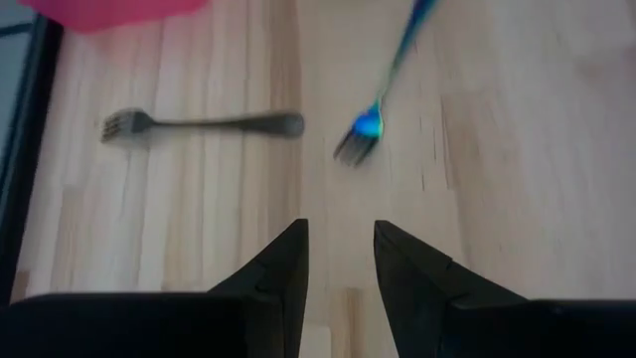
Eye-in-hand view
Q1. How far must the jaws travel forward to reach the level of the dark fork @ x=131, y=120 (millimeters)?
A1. 195mm.

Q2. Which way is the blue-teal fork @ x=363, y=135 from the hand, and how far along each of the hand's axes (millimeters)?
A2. Right 22mm, then up 4mm, then forward 149mm.

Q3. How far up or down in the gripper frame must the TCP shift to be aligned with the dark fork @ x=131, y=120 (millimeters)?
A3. Up 9mm.

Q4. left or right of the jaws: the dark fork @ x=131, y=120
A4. Left.

